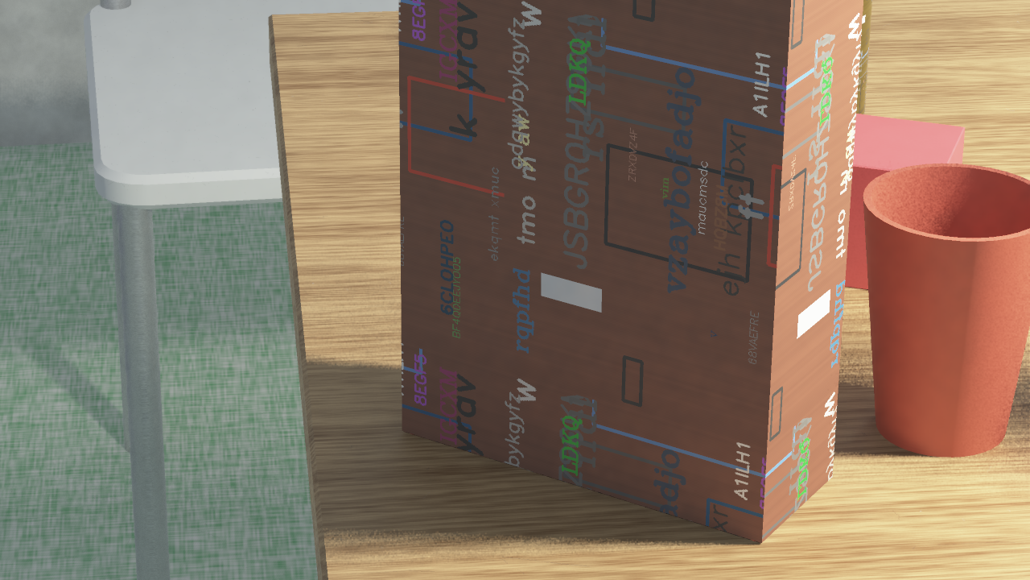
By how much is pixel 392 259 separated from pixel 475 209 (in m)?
0.208

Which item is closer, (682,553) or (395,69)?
(682,553)

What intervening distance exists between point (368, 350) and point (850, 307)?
8.21 inches

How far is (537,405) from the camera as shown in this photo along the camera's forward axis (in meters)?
1.099

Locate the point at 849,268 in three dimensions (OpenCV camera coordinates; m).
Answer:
(0.144, -0.009, 1.259)

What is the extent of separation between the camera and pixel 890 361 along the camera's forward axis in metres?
1.119

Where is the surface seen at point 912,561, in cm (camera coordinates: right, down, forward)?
(14.4, 9.8, 105.7)

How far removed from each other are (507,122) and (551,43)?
3.9cm

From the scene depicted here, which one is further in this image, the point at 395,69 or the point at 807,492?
the point at 395,69

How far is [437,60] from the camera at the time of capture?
41.88 inches

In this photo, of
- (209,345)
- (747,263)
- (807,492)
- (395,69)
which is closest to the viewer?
(747,263)

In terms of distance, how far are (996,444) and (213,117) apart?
1.371 meters

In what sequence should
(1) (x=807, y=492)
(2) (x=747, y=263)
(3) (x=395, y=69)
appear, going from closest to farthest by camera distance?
(2) (x=747, y=263), (1) (x=807, y=492), (3) (x=395, y=69)

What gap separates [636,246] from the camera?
1.047 metres

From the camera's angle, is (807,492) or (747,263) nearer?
(747,263)

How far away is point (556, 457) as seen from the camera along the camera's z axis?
110.4 centimetres

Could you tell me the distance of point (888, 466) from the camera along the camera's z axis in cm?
112.1

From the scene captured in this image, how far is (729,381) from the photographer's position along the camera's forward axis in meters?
1.047

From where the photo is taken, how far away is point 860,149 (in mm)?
1253

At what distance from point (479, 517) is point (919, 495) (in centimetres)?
16.7

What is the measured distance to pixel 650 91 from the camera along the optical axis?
3.342 feet

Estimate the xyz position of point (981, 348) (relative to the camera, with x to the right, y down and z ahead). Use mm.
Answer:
(176, 22, 1102)

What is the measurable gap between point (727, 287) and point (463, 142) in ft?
0.378
